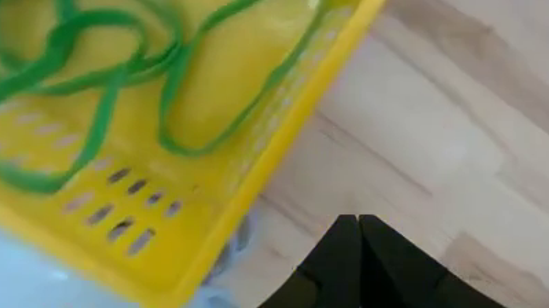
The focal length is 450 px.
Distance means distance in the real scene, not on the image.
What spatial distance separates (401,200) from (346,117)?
0.070 m

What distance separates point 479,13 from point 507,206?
0.135 meters

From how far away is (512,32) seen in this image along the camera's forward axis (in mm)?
285

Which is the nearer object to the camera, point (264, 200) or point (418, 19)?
point (418, 19)

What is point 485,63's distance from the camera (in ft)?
0.949

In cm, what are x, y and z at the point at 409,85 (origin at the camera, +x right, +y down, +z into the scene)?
(9.1, -4.6, 29.6)

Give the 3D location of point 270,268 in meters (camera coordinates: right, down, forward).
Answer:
(-0.002, 0.082, 0.322)

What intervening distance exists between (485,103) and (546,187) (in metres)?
0.076

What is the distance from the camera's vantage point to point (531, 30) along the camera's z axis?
0.283 metres

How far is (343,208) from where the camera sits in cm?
31.2

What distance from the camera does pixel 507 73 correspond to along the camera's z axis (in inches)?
11.38

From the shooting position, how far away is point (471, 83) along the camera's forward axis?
0.292 metres

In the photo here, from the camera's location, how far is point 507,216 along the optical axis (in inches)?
11.97

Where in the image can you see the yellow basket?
(286, 113)

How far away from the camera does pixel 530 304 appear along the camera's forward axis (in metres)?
0.313

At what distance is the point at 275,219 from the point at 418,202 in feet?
0.332
